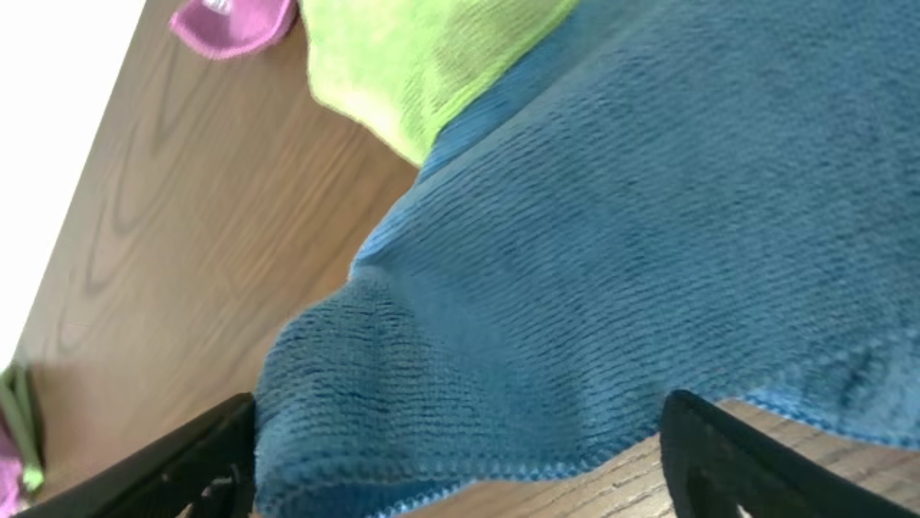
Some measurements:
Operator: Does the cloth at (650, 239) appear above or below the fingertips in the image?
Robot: above
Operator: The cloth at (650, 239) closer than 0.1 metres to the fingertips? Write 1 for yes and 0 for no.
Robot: 1
